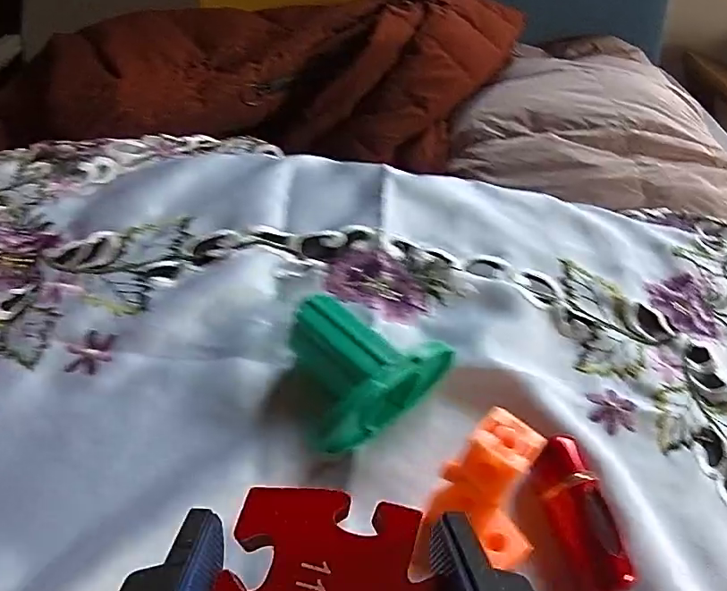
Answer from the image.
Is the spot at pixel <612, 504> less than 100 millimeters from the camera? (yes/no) No
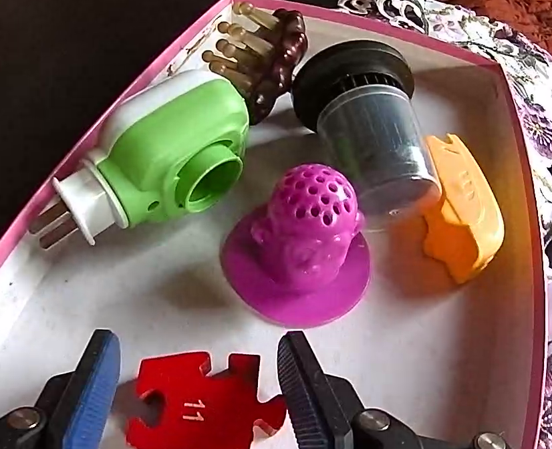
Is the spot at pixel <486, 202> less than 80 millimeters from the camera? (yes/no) No
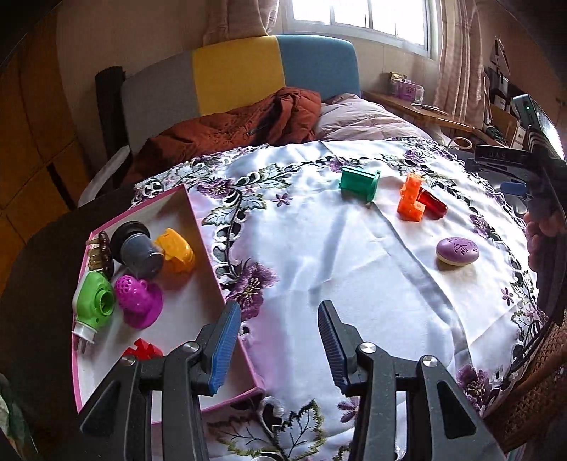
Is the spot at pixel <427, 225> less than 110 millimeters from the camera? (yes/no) No
